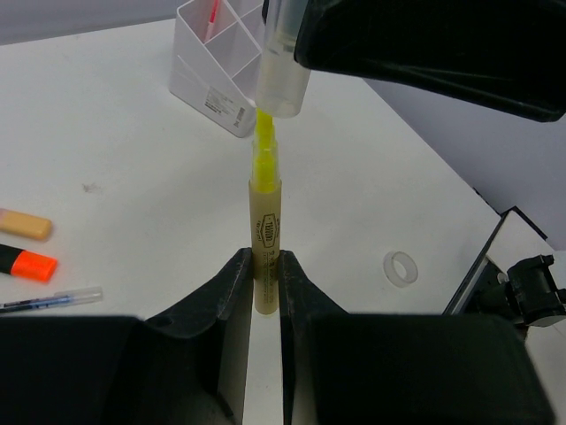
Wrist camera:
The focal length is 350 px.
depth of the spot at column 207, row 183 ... 487 millimetres.
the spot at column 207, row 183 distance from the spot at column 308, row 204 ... 157 millimetres.
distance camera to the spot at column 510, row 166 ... 710 millimetres.
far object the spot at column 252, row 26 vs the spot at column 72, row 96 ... The spot at column 252, row 26.
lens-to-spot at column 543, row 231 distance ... 727 millimetres.
